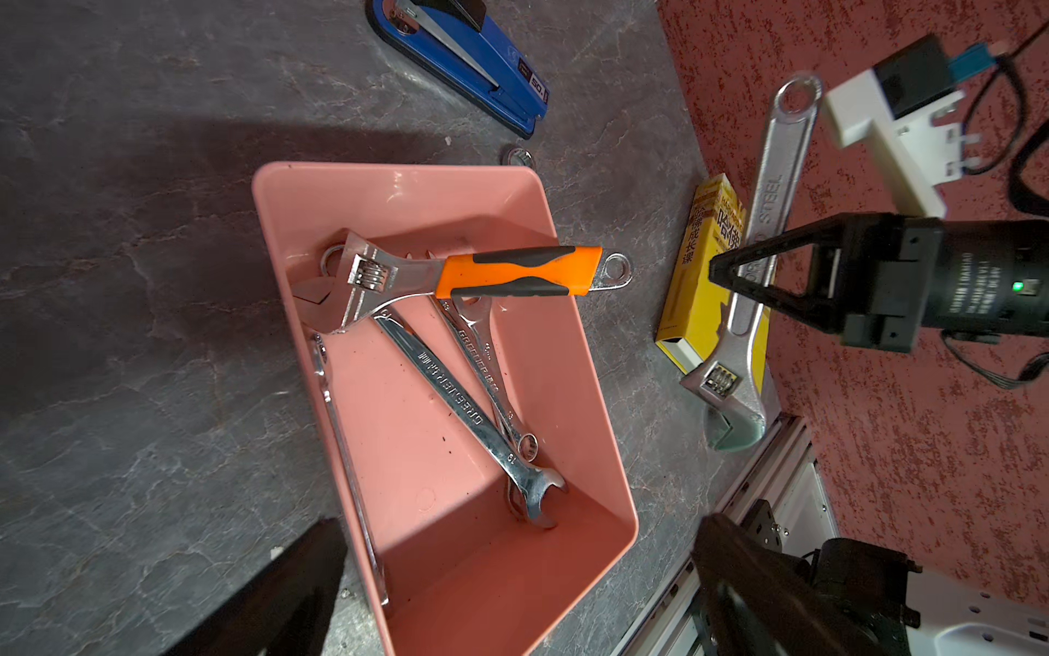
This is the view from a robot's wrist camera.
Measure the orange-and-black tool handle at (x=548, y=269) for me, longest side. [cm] 9.3 cm.
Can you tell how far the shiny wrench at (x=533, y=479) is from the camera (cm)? 26.1 cm.
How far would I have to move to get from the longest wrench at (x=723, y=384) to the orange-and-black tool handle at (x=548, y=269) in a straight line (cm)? 16.9 cm.
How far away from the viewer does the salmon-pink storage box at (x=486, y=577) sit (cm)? 23.3 cm.
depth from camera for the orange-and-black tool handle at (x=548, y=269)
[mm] 221 mm.
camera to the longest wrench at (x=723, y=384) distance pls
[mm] 284 mm.
